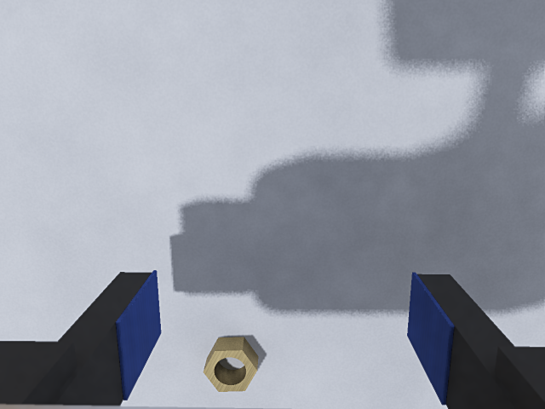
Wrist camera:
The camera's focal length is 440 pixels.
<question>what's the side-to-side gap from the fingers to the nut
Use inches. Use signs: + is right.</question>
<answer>-0.8</answer>
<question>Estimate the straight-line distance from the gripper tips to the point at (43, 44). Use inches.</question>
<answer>4.1</answer>
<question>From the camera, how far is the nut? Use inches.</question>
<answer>6.2</answer>
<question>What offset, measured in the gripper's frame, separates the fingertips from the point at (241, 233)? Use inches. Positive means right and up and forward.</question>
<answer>(-0.6, 0.5, 0.9)</answer>
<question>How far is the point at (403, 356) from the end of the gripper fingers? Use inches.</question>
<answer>2.3</answer>
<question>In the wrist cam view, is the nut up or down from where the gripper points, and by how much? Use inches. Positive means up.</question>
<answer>-1.5</answer>
